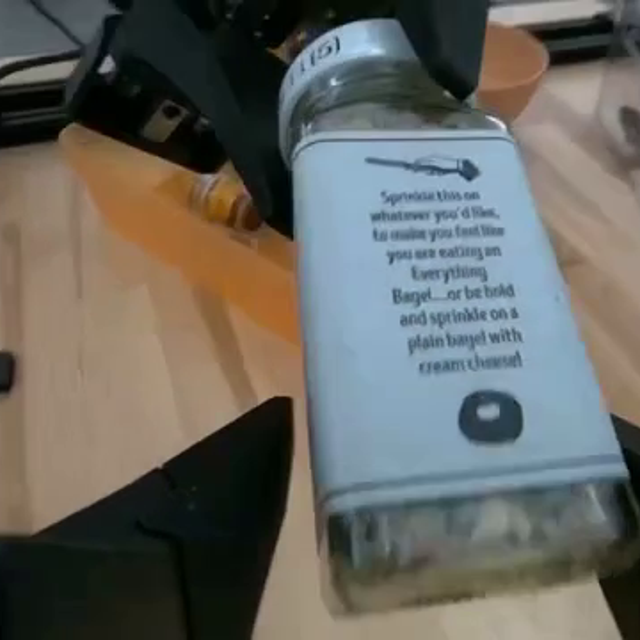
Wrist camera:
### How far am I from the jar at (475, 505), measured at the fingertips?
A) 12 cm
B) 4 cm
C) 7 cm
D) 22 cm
B

